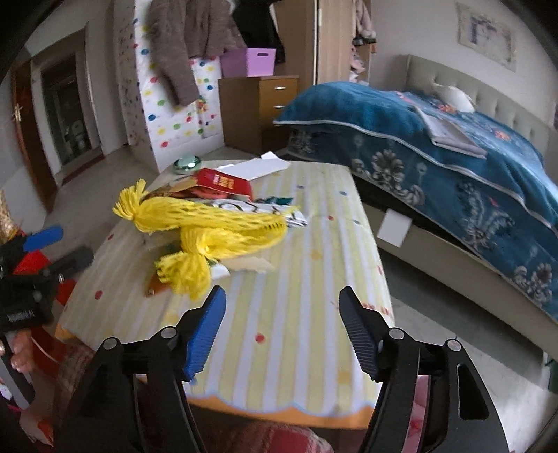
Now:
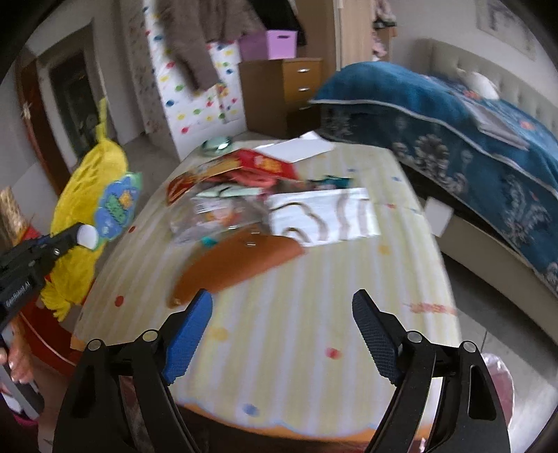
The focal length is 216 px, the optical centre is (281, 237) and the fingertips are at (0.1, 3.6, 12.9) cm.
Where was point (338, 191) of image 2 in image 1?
[277, 207]
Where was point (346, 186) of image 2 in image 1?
[287, 203]
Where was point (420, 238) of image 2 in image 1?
[356, 245]
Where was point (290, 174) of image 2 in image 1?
[244, 190]
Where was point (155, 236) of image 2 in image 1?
[129, 242]
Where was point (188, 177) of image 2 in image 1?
[158, 192]
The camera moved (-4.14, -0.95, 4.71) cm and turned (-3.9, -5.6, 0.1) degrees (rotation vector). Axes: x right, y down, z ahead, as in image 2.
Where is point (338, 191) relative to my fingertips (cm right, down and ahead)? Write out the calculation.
Match in image 1: (277, 207)
Lens distortion: small
With the camera's turn undone = (277, 207) rotated by (3.9, 5.6, -0.1) degrees = (298, 192)
Disparity in x = 298 − 338 = -40 px
Pixels from centre = 298 − 281 = 17 px
Depth = (focal length × move right − pixels from centre × move ahead) / disparity = (216 × (-4.14) − 17 × 4.71) / (-40) = (-894.24 − 80.07) / (-40) = -974.31 / (-40) = 24.4 cm
Right of the camera ≈ 6.7 cm
Down from the camera ≈ -5.4 cm
From the fingertips = (right, down, depth) − fingertips = (6.7, -5.4, 24.4) − (0.1, 3.6, 12.9) = (6.6, -9.0, 11.5) cm
If I closed now, would that point be between the fingertips? no
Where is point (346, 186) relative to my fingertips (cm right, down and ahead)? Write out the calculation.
Match in image 1: (287, 203)
Lens distortion: small
With the camera's turn undone = (287, 203) rotated by (3.9, 5.6, -0.1) degrees = (308, 187)
Disparity in x = 308 − 346 = -38 px
Pixels from centre = 308 − 281 = 27 px
Depth = (focal length × move right − pixels from centre × move ahead) / disparity = (216 × (-4.14) − 27 × 4.71) / (-38) = (-894.24 − 127.17) / (-38) = -1021.41 / (-38) = 26.9 cm
Right of the camera ≈ 8.4 cm
Down from the camera ≈ -6.6 cm
From the fingertips = (right, down, depth) − fingertips = (8.4, -6.6, 26.9) − (0.1, 3.6, 12.9) = (8.3, -10.2, 14.0) cm
If I closed now, would that point be between the fingertips? no
